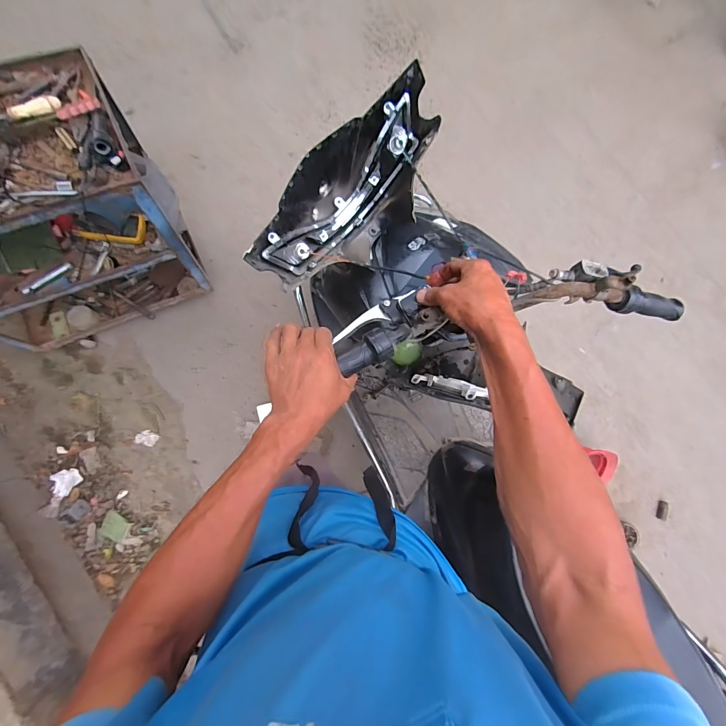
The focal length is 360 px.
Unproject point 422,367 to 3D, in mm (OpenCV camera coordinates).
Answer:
(144, 11, 860)

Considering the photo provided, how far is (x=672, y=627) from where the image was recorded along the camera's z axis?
27.61 inches

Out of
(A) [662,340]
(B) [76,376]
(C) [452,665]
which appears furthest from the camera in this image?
(A) [662,340]

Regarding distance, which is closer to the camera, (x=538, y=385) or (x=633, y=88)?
(x=538, y=385)

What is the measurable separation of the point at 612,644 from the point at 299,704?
0.219 m

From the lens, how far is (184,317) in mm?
1414

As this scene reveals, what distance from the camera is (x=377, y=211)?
0.758 m

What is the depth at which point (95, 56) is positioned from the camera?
151.1 cm

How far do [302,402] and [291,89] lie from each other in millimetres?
1884

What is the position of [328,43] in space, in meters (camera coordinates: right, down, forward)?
(-0.172, -1.586, 1.778)

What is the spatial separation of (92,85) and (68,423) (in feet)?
3.688

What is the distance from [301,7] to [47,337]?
1962 millimetres

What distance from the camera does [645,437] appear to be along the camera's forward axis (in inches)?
62.06

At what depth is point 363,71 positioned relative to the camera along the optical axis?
1758 millimetres

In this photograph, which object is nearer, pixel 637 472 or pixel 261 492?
pixel 261 492

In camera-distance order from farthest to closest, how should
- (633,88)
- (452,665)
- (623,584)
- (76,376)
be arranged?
(633,88)
(76,376)
(623,584)
(452,665)

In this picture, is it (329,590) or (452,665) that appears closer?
(452,665)

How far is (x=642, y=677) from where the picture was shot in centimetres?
23.2

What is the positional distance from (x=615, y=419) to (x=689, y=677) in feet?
3.478

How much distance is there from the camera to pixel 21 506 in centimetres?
125.5

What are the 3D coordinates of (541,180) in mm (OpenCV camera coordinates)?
(909, -931, 1823)

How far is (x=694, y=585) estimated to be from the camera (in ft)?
4.944

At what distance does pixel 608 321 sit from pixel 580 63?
1.352 meters
